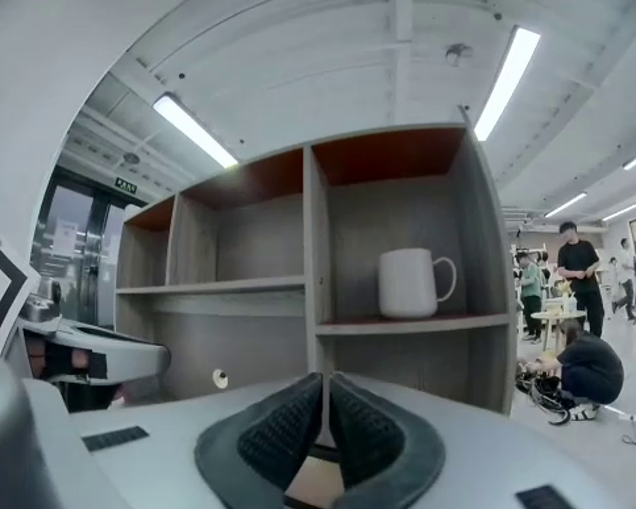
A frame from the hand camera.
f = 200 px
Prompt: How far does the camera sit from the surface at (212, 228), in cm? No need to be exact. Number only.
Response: 49

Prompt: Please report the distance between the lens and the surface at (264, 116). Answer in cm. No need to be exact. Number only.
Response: 192

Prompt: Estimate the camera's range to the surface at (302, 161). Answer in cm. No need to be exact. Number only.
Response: 34

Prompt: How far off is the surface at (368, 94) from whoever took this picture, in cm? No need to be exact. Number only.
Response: 167

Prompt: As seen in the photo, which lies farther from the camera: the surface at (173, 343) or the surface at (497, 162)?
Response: surface at (497, 162)

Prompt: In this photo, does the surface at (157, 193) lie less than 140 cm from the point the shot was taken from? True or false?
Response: False.

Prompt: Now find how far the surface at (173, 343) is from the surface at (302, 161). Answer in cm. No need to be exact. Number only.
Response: 61

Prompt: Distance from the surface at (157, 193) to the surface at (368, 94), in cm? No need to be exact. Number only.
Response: 339

